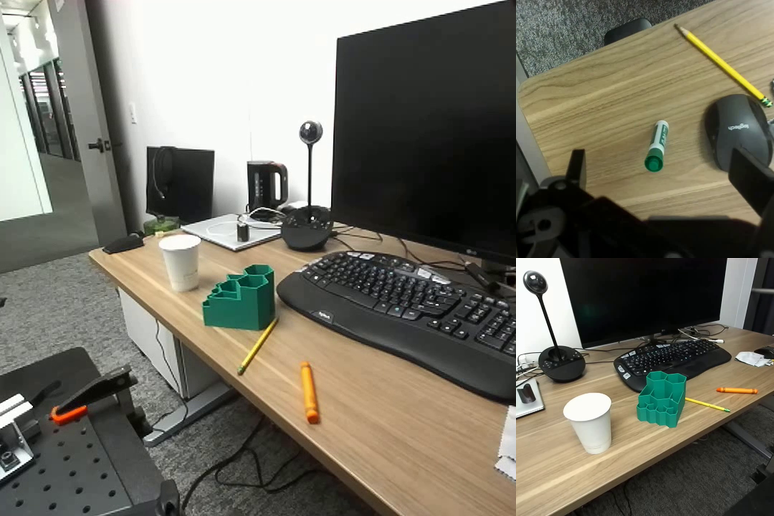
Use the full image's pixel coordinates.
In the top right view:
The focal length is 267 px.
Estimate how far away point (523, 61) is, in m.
1.147
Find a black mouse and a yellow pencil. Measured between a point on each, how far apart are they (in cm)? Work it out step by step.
Black mouse: pixel (738, 130), depth ≈ 29.9 cm
Yellow pencil: pixel (724, 65), depth ≈ 30.8 cm
Difference across the image ≈ 7.7 cm
Depth difference = 30.8 − 29.9 = 0.9 cm
Straight-line distance = √(difference across the image² + depth difference²) = √(7.7² + 0.9²) = 7.8 cm
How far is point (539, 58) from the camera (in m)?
1.127
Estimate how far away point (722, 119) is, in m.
0.306
